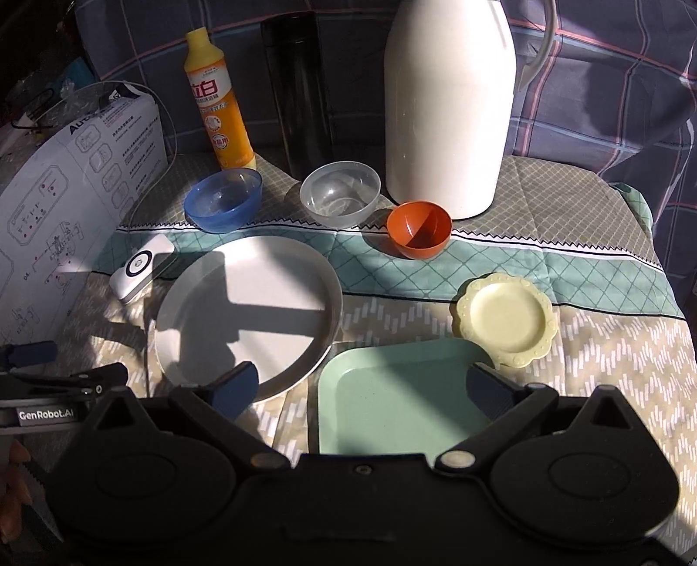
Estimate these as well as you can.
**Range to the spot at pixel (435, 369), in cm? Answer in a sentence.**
The z-distance from the camera to the spot at pixel (435, 369) is 25.7 cm.

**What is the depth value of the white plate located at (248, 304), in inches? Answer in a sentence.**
From the viewpoint of this photo, the white plate located at (248, 304) is 12.2 in away.

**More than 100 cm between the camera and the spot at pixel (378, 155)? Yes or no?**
no

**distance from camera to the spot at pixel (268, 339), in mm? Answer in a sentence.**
Along the camera's viewing axis, the spot at pixel (268, 339) is 284 mm out.

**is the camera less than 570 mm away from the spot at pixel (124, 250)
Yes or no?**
yes

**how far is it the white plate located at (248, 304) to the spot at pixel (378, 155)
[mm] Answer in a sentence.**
The real-world distance between the white plate located at (248, 304) and the spot at pixel (378, 155) is approximately 297 mm.

